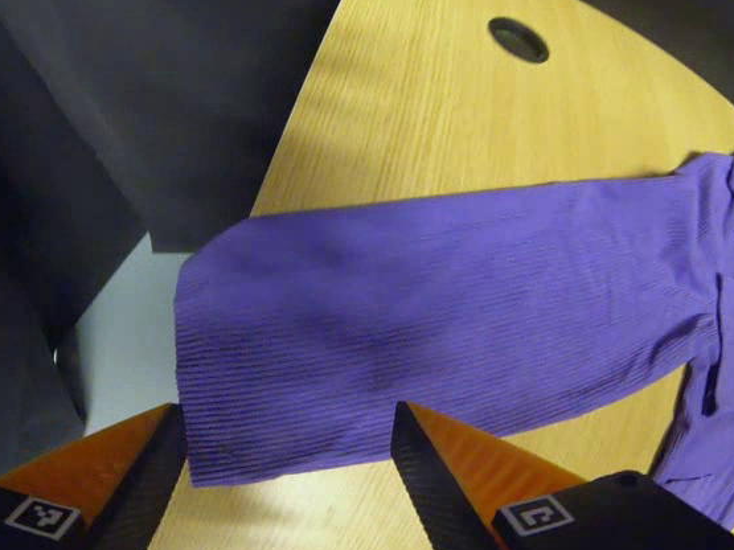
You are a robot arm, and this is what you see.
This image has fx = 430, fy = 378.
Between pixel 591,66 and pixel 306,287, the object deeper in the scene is pixel 591,66.
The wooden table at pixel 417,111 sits 22.9 cm from the camera.
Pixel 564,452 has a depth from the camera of 20.3 cm.
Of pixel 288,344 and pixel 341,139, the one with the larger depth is pixel 341,139.
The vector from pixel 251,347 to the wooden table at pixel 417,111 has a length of 17.2 cm.
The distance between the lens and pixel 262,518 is 15.9 cm.
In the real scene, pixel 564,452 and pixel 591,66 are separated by 34.4 cm, point to point.
